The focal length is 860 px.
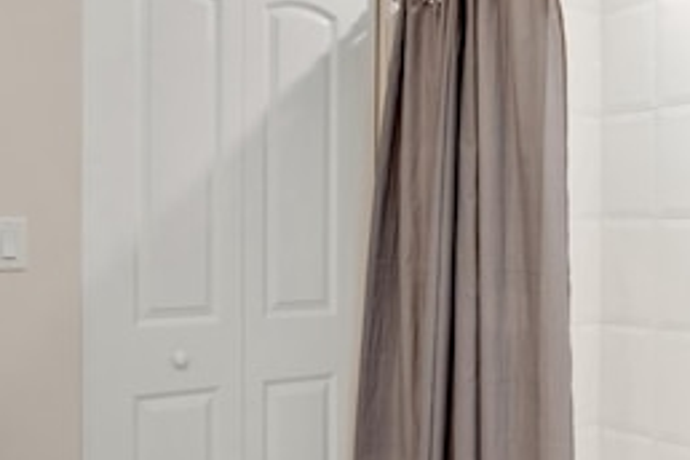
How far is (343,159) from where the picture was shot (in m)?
2.51

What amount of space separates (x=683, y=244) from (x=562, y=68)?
0.92 meters

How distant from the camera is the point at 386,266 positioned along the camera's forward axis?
2.42 meters

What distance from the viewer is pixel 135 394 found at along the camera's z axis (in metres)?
2.23

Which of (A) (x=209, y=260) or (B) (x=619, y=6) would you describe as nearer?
(A) (x=209, y=260)

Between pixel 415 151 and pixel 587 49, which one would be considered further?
pixel 587 49

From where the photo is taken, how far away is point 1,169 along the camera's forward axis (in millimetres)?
2010

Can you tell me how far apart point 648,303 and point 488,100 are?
1.07 m

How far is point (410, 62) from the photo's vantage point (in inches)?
94.0

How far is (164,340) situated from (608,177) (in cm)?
158

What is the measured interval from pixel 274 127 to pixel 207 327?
0.58m

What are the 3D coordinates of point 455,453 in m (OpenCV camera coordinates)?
(0.29, 0.57, 2.16)

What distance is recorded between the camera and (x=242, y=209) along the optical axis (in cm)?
237

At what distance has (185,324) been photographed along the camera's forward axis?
2290mm

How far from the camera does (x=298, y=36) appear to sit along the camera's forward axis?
2.45 m

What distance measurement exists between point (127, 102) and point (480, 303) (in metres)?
1.01

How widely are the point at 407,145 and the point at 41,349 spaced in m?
1.05

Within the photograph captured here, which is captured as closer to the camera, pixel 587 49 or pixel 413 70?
pixel 413 70

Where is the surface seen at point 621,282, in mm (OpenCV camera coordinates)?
(952, 178, 2836)

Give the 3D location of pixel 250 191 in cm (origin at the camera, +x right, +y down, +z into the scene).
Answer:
(-25, -11, 238)

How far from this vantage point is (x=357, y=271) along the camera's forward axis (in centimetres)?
255
